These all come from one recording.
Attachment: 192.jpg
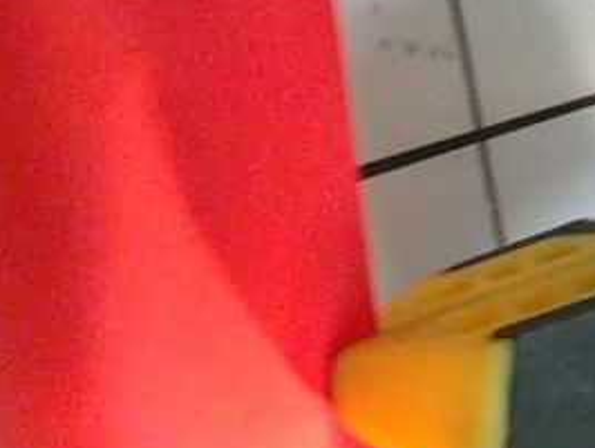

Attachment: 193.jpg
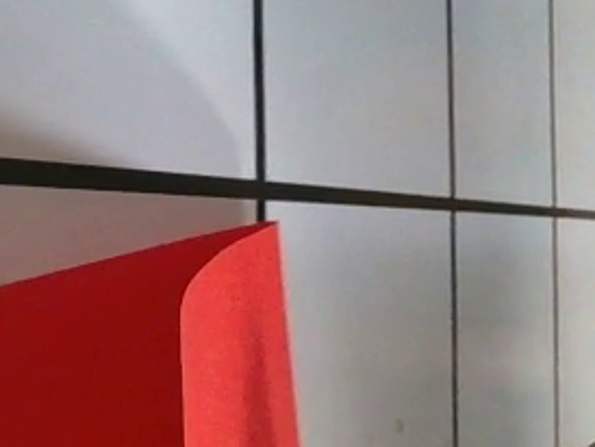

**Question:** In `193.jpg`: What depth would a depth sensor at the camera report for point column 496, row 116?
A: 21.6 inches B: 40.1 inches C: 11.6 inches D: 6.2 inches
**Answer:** C

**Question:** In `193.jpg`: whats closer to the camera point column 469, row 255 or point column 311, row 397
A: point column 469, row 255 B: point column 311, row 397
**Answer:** B

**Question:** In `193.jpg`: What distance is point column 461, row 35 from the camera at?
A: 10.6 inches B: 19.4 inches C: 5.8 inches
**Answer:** A

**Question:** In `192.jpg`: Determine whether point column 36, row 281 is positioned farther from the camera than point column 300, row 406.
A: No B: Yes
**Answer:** A

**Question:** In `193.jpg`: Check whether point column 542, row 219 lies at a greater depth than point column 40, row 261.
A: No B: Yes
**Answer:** B

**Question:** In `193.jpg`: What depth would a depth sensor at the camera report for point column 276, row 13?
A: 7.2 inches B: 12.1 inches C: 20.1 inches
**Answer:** A

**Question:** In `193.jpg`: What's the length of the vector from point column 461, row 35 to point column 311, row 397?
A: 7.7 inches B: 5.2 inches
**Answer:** B

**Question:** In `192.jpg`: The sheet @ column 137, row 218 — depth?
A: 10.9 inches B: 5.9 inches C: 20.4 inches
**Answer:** B

